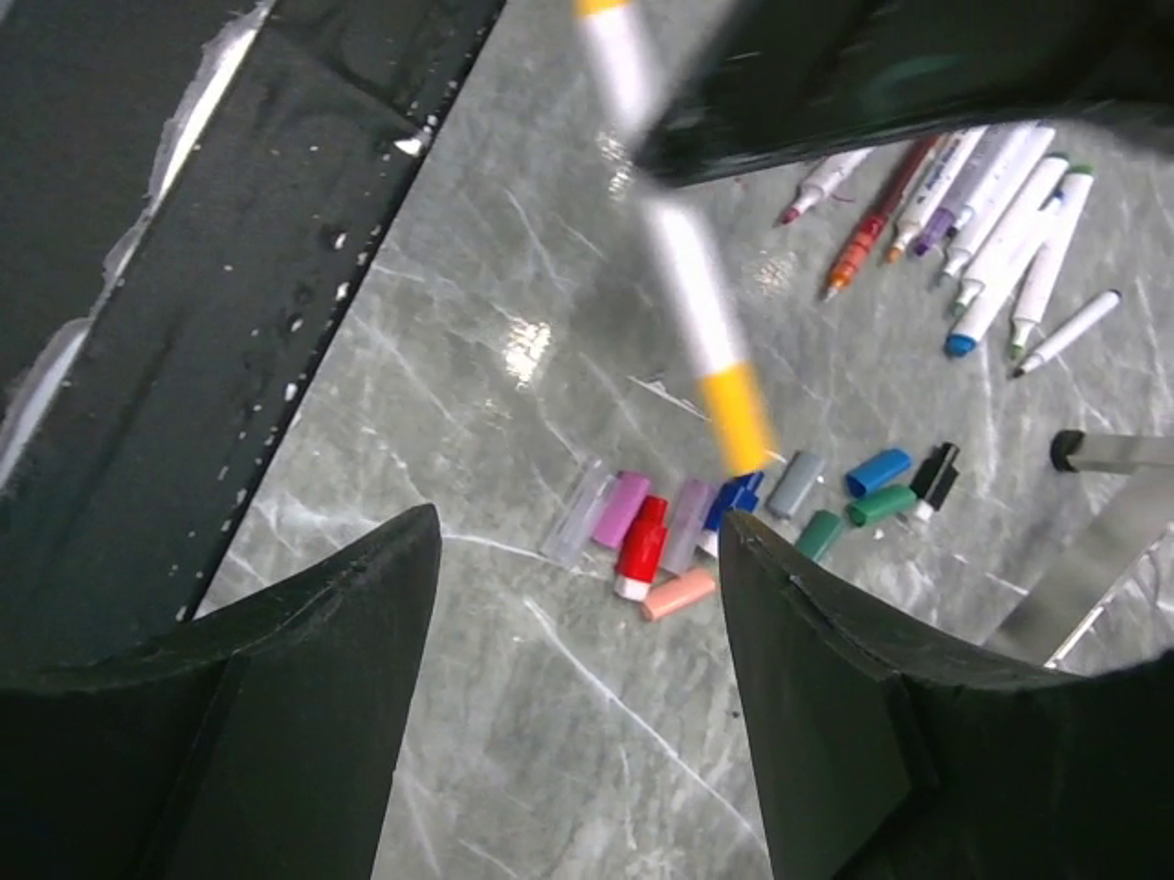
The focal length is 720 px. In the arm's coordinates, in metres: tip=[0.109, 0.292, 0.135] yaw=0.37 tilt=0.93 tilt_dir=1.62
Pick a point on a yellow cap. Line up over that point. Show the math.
Yellow cap: pixel (730, 395)
Spot straight below the gripper: (458, 481)
Error right in the picture ~ 0.049 m
Error up in the picture ~ 0.028 m
Picture right, in the arm's axes = (cos(yaw), sin(yaw)) = (cos(0.37), sin(0.37)) = (0.932, 0.362)
Picture up, in the arm's axes = (-sin(yaw), cos(yaw)) = (-0.362, 0.932)
Move = error right * picture right + error up * picture up = 0.049 * (0.932, 0.362) + 0.028 * (-0.362, 0.932) = (0.036, 0.044) m
Target = tip + move = (0.109, 0.292) + (0.036, 0.044) = (0.145, 0.336) m
Length of the move = sqrt(0.036**2 + 0.044**2) = 0.057 m
Lined up before moving (within 0.02 m)? 0.057 >= 0.02, so no
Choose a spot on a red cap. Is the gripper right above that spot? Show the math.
Red cap: pixel (642, 549)
Spot straight below the gripper: (458, 481)
Error right in the picture ~ 0.071 m
Error up in the picture ~ -0.027 m
Picture right, in the arm's axes = (cos(yaw), sin(yaw)) = (cos(0.37), sin(0.37)) = (0.932, 0.362)
Picture up, in the arm's axes = (-sin(yaw), cos(yaw)) = (-0.362, 0.932)
Move = error right * picture right + error up * picture up = 0.071 * (0.932, 0.362) + (-0.027) * (-0.362, 0.932) = (0.076, 0.001) m
Target = tip + move = (0.109, 0.292) + (0.076, 0.001) = (0.185, 0.293) m
Length of the move = sqrt(0.076**2 + 0.001**2) = 0.076 m
Lined up (within 0.02 m)? 0.076 >= 0.02, so no
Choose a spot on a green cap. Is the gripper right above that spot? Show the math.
Green cap: pixel (886, 503)
Spot straight below the gripper: (458, 481)
Error right in the picture ~ 0.194 m
Error up in the picture ~ -0.015 m
Picture right, in the arm's axes = (cos(yaw), sin(yaw)) = (cos(0.37), sin(0.37)) = (0.932, 0.362)
Picture up, in the arm's axes = (-sin(yaw), cos(yaw)) = (-0.362, 0.932)
Move = error right * picture right + error up * picture up = 0.194 * (0.932, 0.362) + (-0.015) * (-0.362, 0.932) = (0.186, 0.056) m
Target = tip + move = (0.109, 0.292) + (0.186, 0.056) = (0.295, 0.348) m
Length of the move = sqrt(0.186**2 + 0.056**2) = 0.194 m
Lined up (within 0.02 m)? 0.194 >= 0.02, so no
